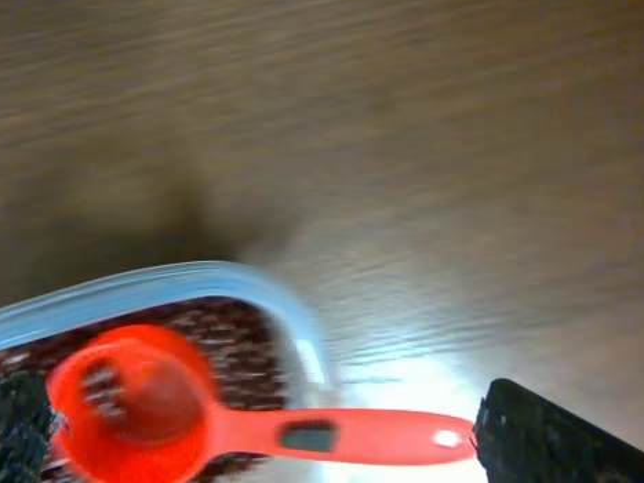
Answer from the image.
i need the depth for the orange scoop
Give it in metres. Return JSON. Answer: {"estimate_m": 0.166}
How far must the jaws travel forward to reach the level of the container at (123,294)? Give it in metres. Return JSON. Answer: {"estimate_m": 0.052}
Relative to the gripper, how far over to the left or right is the orange scoop? Give it in metres. Return JSON. Positive means left. Answer: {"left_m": 0.033}
To get my fingers lined up with the container, which way and how far do I move sideways? Give it in metres. Return JSON. Use signs: + is left. Answer: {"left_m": 0.048}
